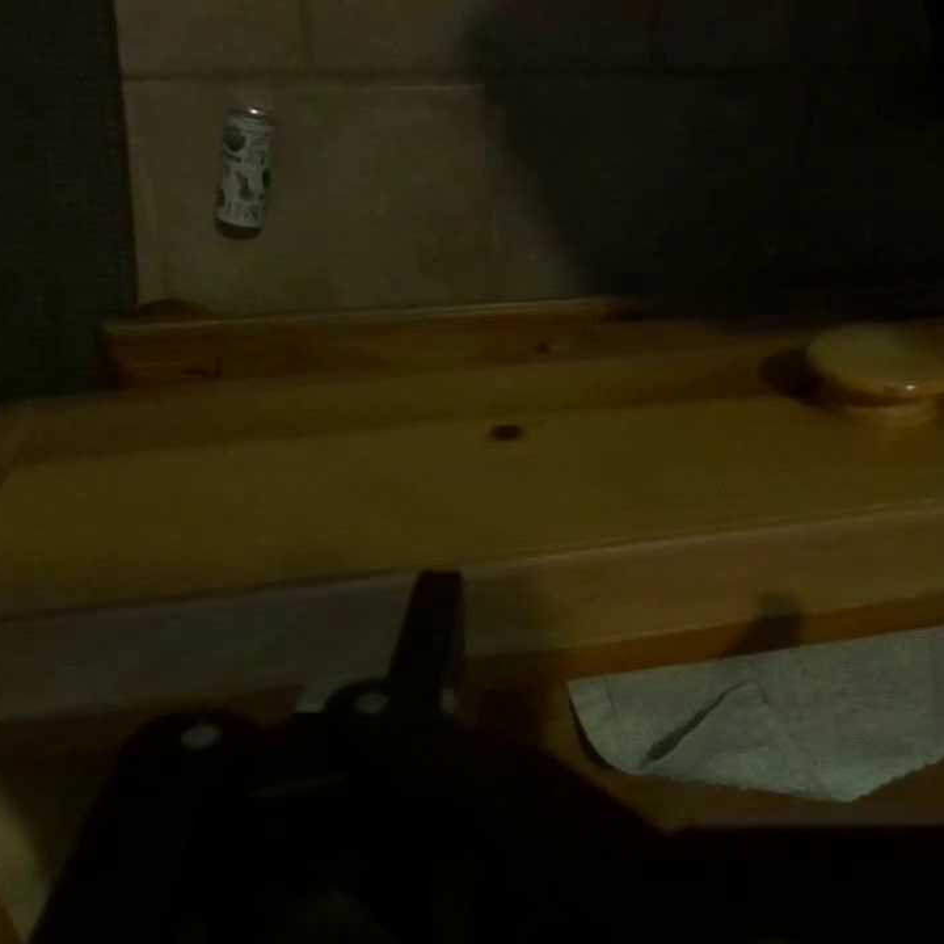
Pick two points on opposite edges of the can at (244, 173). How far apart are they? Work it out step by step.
Real size: about 10.6 cm
Opposite edges: (240, 230), (250, 106)
Size in the image = sqrt((250 - 240)^2 + (230 - 106)^2) = 124 px
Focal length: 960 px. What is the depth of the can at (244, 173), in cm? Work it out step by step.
Distance from the camera = focal length * real size / size in the image = 960 * 10.6 / 124 = 82.1 cm
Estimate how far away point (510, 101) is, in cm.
85.2
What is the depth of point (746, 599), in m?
0.221
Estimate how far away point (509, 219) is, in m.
0.906
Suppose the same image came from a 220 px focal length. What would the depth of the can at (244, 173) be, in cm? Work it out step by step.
Distance from the camera = focal length * real size / size in the image = 220 * 10.6 / 124 = 18.8 cm
